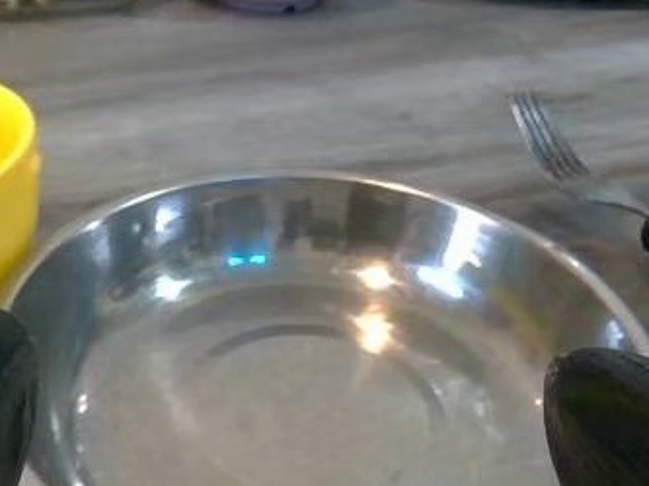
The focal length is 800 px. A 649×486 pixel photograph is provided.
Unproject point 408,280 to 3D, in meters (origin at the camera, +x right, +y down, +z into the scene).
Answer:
(0.026, 0.012, 0.253)

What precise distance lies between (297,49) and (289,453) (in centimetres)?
29.0

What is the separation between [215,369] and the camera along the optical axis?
223 millimetres

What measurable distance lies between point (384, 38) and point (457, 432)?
1.013ft

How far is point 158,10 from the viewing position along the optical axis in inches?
19.04

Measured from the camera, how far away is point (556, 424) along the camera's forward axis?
10.2 centimetres

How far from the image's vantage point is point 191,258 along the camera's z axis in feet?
0.800

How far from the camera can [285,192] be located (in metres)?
0.257

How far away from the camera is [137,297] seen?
0.229 metres

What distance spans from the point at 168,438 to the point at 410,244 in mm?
99

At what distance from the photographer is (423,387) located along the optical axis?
0.225 meters

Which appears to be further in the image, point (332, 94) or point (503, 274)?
point (332, 94)

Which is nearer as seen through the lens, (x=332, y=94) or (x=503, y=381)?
(x=503, y=381)

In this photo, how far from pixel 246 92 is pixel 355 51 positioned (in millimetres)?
83

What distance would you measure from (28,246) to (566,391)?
16.3 cm

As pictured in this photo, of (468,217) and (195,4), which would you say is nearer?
(468,217)

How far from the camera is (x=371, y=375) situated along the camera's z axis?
0.228 metres

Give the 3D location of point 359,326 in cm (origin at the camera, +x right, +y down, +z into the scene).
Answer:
(1.0, 2.5, 24.1)

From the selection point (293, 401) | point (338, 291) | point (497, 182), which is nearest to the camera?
point (293, 401)

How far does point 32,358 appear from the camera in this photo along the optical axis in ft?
0.316

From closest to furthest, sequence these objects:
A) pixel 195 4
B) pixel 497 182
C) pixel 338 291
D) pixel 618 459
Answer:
pixel 618 459 → pixel 338 291 → pixel 497 182 → pixel 195 4

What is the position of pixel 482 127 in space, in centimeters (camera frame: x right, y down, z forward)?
(7.2, -5.2, 38.3)

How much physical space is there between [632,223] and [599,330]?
0.392ft
